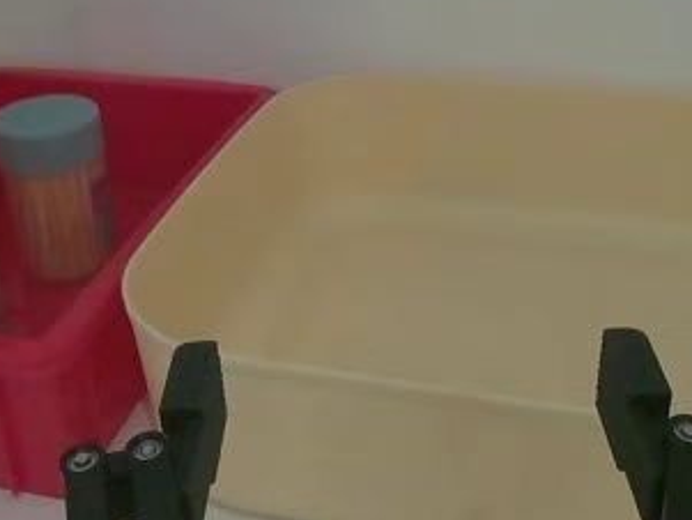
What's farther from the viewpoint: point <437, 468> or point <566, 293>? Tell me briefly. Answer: Point <566, 293> is further.
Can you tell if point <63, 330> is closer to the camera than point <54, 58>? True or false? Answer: True.
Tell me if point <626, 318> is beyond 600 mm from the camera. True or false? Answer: False.
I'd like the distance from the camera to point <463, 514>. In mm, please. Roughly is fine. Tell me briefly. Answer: Estimated at 292 mm.
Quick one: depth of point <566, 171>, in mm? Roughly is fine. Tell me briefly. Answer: It's 481 mm away.
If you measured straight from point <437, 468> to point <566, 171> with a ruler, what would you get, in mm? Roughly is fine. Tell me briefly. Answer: Straight line: 245 mm.
